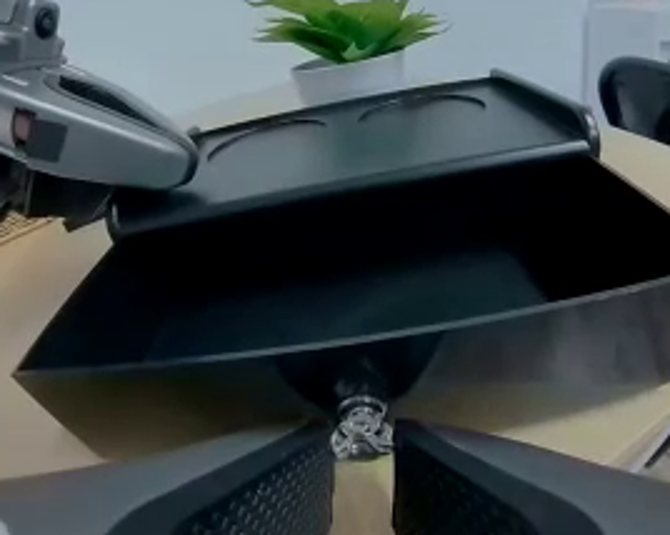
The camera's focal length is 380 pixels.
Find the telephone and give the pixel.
Telephone not found
which of the small knob and pixel [428, 508] does the camera see from farther away
small knob
What's the camera depth reading for pixel [453, 51], in cm? Just the number.
97
